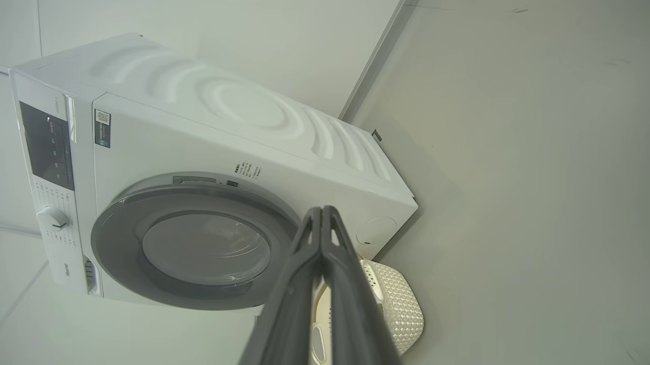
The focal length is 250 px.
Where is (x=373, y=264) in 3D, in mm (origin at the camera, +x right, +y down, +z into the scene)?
(115, 195, 587)

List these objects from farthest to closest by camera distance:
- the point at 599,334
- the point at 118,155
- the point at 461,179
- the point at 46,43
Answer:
the point at 46,43, the point at 461,179, the point at 118,155, the point at 599,334

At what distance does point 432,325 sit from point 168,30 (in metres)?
1.162

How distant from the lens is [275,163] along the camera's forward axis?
0.478 meters

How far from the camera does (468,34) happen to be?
2.252 feet

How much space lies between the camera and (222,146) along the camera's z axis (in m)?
0.443

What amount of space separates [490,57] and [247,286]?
2.811ft

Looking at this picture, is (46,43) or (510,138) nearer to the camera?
(510,138)

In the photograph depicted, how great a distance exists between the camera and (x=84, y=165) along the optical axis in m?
0.422

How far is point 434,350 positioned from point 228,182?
1.738ft

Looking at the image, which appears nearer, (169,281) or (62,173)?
(62,173)

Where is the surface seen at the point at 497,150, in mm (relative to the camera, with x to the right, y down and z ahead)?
(353, -62, 508)

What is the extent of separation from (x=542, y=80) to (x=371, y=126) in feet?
2.021

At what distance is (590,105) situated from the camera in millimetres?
383

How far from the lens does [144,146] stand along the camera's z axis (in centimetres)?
42.4

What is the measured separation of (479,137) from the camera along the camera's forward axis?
0.559 meters

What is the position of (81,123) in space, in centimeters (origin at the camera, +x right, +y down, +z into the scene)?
(-37.8, -9.0, 38.1)

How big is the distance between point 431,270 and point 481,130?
33.4 centimetres

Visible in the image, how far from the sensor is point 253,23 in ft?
2.870

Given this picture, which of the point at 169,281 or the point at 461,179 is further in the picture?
the point at 169,281

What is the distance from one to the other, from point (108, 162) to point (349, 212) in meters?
0.470

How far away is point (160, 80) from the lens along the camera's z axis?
487 millimetres

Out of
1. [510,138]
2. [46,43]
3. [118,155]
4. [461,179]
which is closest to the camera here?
[118,155]
